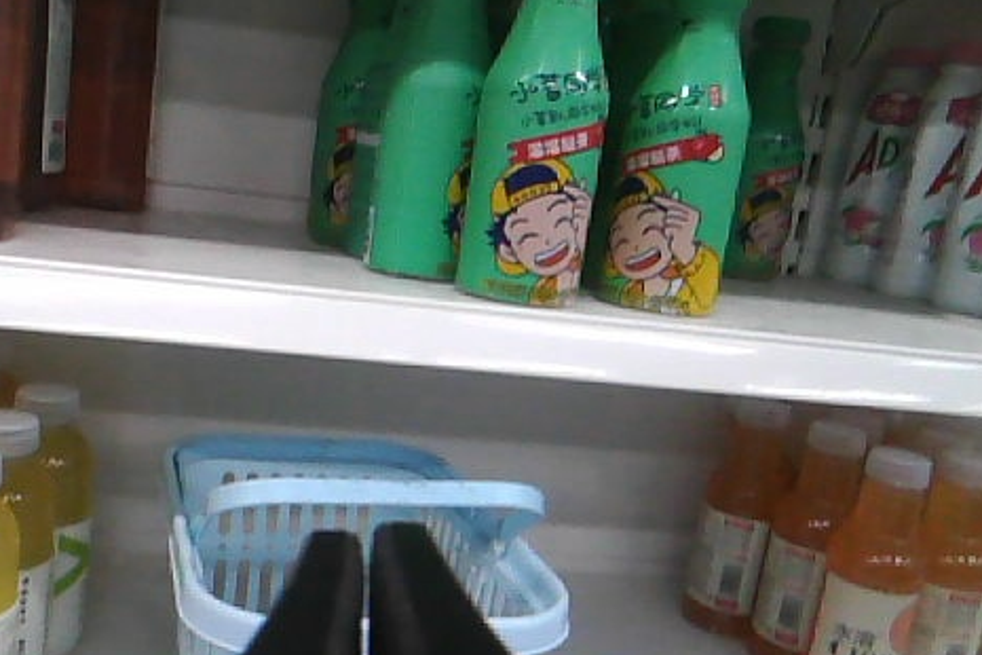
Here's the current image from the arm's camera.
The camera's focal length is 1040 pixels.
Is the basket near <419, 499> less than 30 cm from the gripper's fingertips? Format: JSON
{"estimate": false}
